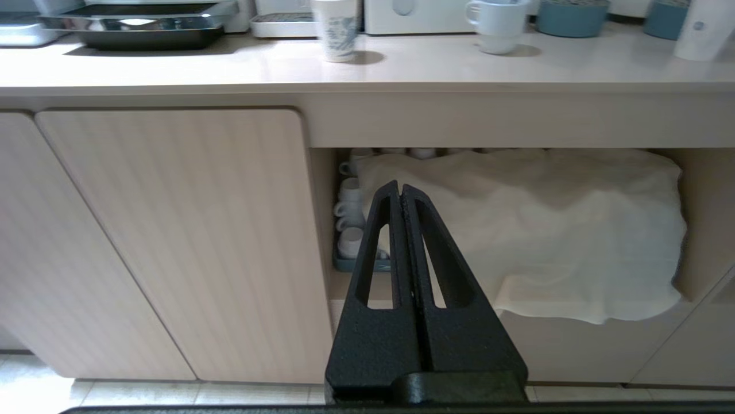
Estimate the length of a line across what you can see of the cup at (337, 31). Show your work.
Actual span ≈ 6.0 cm
Endpoints: (316, 31), (356, 31)
Apparent span = 356 − 316 = 40 px
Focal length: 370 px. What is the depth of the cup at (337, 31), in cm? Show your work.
Depth = focal length × actual span / apparent span = 370 × 6.0 / 40 = 55.5 cm
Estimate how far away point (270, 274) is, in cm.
76.4
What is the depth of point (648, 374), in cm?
100.0
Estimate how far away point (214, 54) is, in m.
0.638
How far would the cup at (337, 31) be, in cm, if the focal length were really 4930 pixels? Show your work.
Depth = focal length × actual span / apparent span = 4930 × 6.0 / 40 = 739.5 cm
